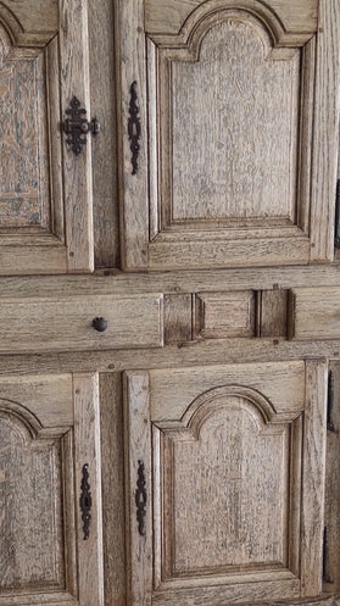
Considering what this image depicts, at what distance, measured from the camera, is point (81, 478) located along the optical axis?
1.98 m

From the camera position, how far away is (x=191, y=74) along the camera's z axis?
1.90 metres

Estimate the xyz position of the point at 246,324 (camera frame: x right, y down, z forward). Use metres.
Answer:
(0.17, 0.05, 2.02)

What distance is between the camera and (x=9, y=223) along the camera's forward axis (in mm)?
1881

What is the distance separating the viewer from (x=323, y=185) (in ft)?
6.53

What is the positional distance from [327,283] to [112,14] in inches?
28.2

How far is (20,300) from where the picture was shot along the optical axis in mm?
1898

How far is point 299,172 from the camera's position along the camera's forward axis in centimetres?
198

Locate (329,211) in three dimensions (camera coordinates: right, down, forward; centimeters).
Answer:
(34, -19, 200)

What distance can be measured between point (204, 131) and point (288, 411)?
2.08ft

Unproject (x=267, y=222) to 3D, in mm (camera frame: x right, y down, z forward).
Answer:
(207, -169, 1979)

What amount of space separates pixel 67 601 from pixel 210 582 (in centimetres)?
32

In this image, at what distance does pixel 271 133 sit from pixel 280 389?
55cm

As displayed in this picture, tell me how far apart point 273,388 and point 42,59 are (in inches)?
33.1

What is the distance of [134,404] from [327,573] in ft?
2.03

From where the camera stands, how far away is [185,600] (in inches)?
80.6

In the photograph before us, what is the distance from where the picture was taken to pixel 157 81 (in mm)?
1896

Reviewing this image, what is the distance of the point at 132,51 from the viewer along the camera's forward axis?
187 centimetres
